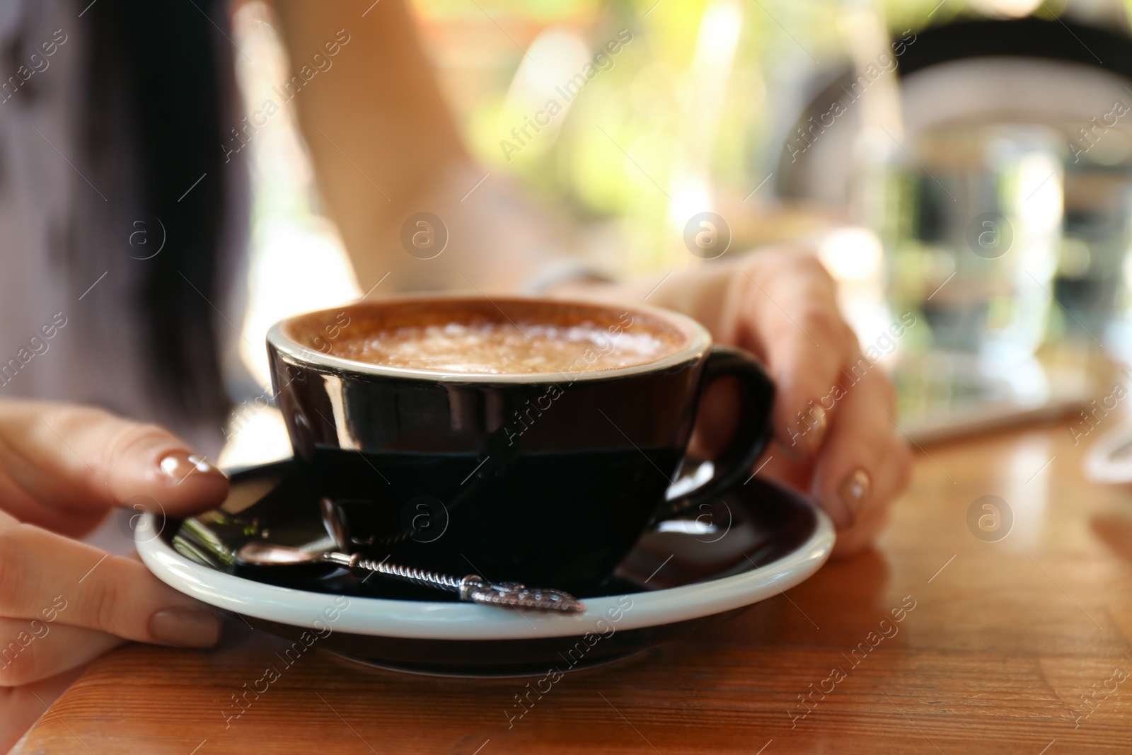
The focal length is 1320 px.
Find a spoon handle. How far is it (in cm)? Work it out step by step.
Position in the image: (468, 586)
Edge pixels: (322, 557), (583, 609)
Size in the image = √((583 - 322)² + (609 - 557)²) = 266 px
Actual size ≈ 5.8 cm
Depth = focal length · actual size / size in the image = 1320 · 5.8 / 266 = 28.8 cm
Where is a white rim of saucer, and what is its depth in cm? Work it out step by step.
Position in the image: (480, 617)
Edge pixels: (158, 577), (820, 566)
Size in the image = √((820 - 158)² + (577 - 566)²) = 662 px
Actual size ≈ 14.2 cm
Depth = focal length · actual size / size in the image = 1320 · 14.2 / 662 = 28.3 cm
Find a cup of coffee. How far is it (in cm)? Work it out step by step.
Position in the image: (505, 426)
Edge pixels: (284, 415), (767, 436)
Size in the image = √((767 - 284)² + (436 - 415)²) = 483 px
Actual size ≈ 11.9 cm
Depth = focal length · actual size / size in the image = 1320 · 11.9 / 483 = 32.5 cm
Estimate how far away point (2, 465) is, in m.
0.374
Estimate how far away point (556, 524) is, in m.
0.323
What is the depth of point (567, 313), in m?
0.401
